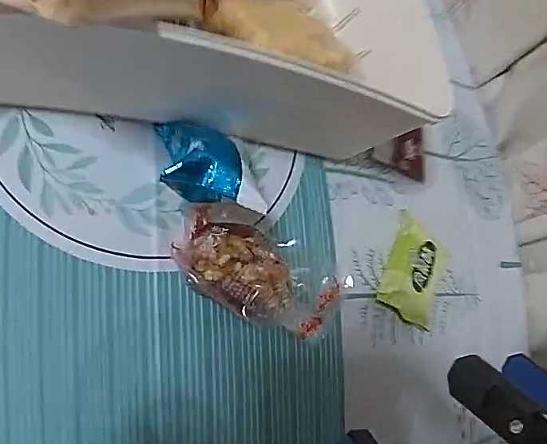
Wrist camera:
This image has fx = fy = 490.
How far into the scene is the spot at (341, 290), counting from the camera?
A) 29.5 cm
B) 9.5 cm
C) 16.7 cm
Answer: A) 29.5 cm
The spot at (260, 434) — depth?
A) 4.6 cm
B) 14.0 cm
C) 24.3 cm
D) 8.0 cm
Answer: C) 24.3 cm
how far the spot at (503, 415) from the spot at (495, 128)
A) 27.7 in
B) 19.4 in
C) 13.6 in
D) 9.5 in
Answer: C) 13.6 in
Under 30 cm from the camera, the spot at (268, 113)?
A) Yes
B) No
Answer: A) Yes
